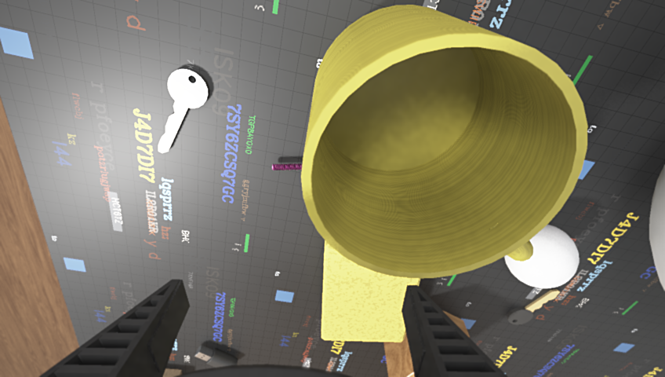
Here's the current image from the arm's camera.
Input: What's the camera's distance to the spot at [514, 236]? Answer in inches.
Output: 4.8
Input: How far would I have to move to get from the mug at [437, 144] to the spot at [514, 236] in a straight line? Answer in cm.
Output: 7.6
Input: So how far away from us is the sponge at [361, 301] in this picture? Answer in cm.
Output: 21.6
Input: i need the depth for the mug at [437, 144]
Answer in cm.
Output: 18.5
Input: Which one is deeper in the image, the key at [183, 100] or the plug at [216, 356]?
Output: plug
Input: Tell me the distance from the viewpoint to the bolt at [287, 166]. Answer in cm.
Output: 19.1
